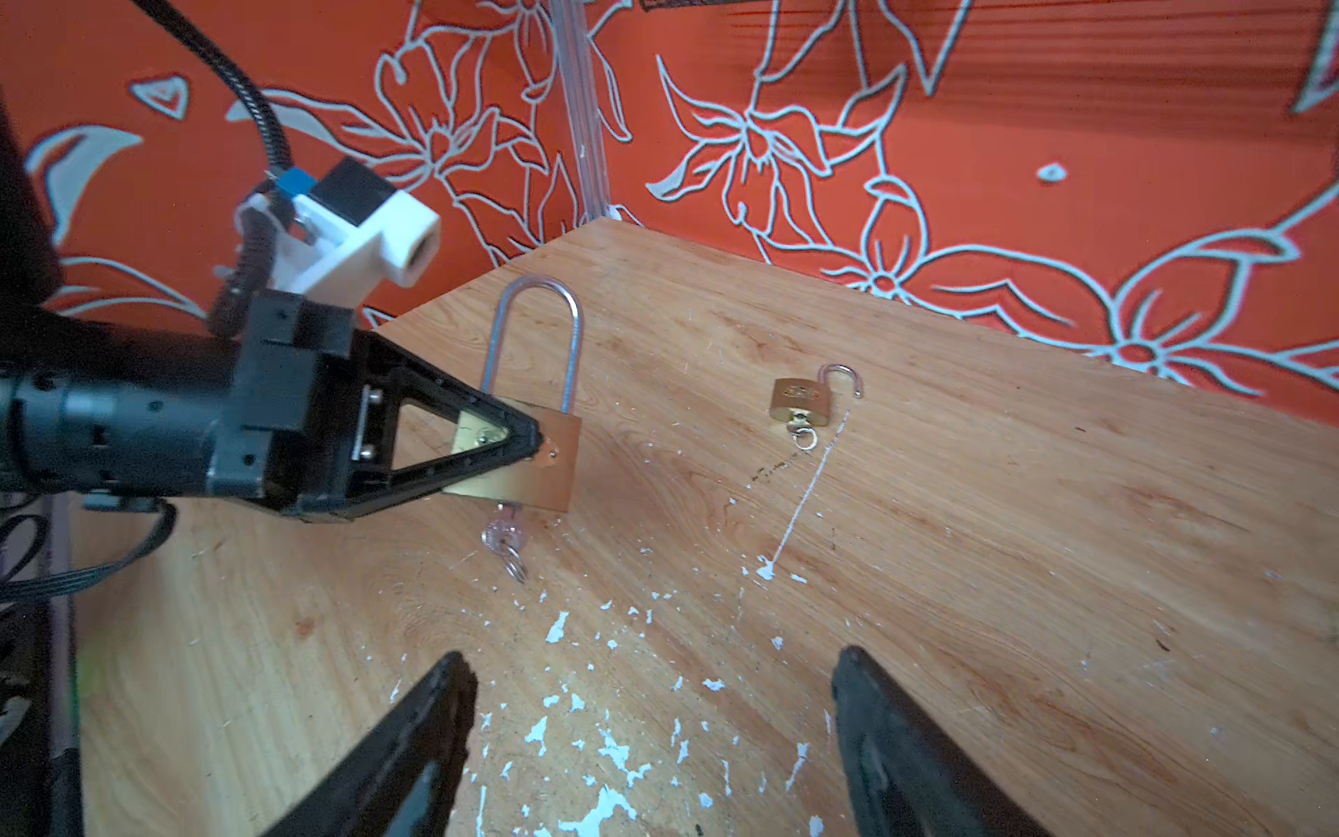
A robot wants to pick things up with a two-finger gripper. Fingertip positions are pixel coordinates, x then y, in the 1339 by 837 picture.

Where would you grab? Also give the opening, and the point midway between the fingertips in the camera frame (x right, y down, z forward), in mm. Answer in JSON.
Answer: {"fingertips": [[759, 405], [840, 416]], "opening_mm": 69, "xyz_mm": [128, 6, 415]}

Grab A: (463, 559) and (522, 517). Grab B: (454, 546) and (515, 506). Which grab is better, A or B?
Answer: A

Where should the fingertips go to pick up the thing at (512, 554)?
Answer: [[475, 580], [535, 533]]

